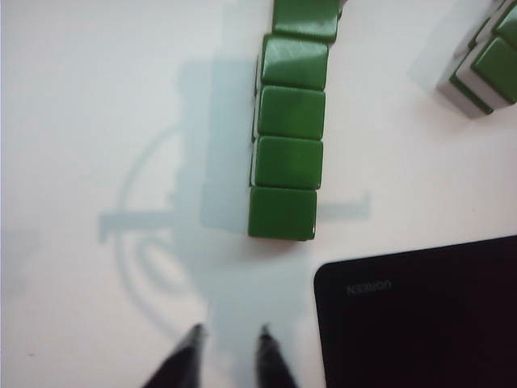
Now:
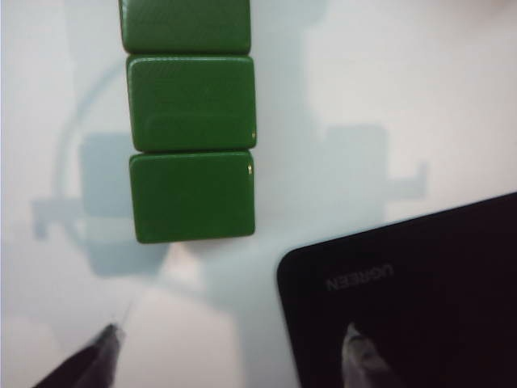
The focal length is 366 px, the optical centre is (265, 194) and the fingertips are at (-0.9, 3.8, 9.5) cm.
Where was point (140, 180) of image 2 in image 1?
[257, 200]
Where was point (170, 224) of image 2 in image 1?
[268, 227]
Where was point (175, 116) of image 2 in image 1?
[280, 168]
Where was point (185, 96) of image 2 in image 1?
[286, 158]
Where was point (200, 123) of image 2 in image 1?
[292, 173]
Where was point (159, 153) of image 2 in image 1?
[269, 186]
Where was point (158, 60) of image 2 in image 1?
[275, 138]
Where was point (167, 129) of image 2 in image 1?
[275, 174]
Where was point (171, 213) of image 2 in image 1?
[270, 221]
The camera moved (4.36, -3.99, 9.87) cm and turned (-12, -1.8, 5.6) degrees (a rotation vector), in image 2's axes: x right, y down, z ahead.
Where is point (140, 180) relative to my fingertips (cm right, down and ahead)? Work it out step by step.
In image 1: (257, 200)
Lens distortion: small
Corrected for the turn = (257, 200) rotated by (12, 1.8, -5.6) degrees = (265, 123)
Parallax in x = 265 − 140 = 125 px
Pixels from centre = 265 − 265 = 0 px
Depth = (focal length × move right − pixels from centre × move ahead) / parallax = (366 × 4.36 − 0 × 9.87) / 125 = (1595.76 − 0) / 125 = 1595.76 / 125 = 12.8 cm
Right of the camera = (x − centre x) × depth / focal length = (140 − 265) × 12.8 / 366 = -4.4 cm
Down from the camera = (y − centre y) × depth / focal length = (180 − 194) × 12.8 / 366 = -0.5 cm
From the fingertips = (right, down, depth) − fingertips = (-4.4, -0.5, 12.8) − (-0.9, 3.8, 9.5) = (-3.5, -4.3, 3.3) cm
Would closing now pinch that exact spot? no
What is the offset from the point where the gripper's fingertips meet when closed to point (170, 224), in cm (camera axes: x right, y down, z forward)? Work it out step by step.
In image 1: (268, 227)
Lens distortion: small
Corrected for the turn = (268, 227) rotated by (12, 1.8, -5.6) degrees = (279, 149)
Parallax in x = 279 − 170 = 109 px
Pixels from centre = 279 − 265 = 14 px
Depth = (focal length × move right − pixels from centre × move ahead) / parallax = (366 × 4.36 − 14 × 9.87) / 109 = (1595.76 − 138.18) / 109 = 1457.58 / 109 = 13.4 cm
Right of the camera = (x − centre x) × depth / focal length = (170 − 265) × 13.4 / 366 = -3.5 cm
Down from the camera = (y − centre y) × depth / focal length = (224 − 194) × 13.4 / 366 = 1.1 cm
From the fingertips = (right, down, depth) − fingertips = (-3.5, 1.1, 13.4) − (-0.9, 3.8, 9.5) = (-2.6, -2.7, 3.9) cm
Would closing now pinch that exact spot? no
